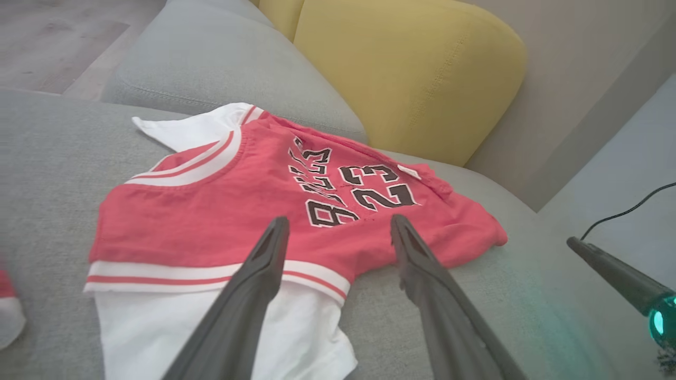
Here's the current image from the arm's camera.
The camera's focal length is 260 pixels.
Operator: please estimate depth for the yellow cushion @ (412, 68)
[1] 5.7 in [2] 11.7 in [3] 2.8 in [4] 24.0 in
Robot: 4
Operator: Need depth of the garment @ (222, 221) from the camera.
[1] 7.7 in [2] 3.3 in [3] 5.0 in
Robot: 1
Operator: Looking at this photo, would you say point (245, 348) is nearer to the camera than the grey back cushion @ (210, 53)?
[1] Yes [2] No
Robot: 1
Operator: Could you estimate how far point (532, 62) is from the camera?
[1] 26.4 in [2] 37.4 in [3] 53.1 in
Robot: 1
Operator: How far do you reckon the garment @ (222, 221) is from the grey back cushion @ (210, 53)?
[1] 22.6 in [2] 40.5 in [3] 12.6 in
Robot: 1
Operator: For this image, is the camera closer to point (100, 171) or not, when compared with point (376, 13)?
[1] No [2] Yes
Robot: 2
Operator: Is point (84, 79) or point (68, 259) the nearer one?
[1] point (68, 259) [2] point (84, 79)
Robot: 1
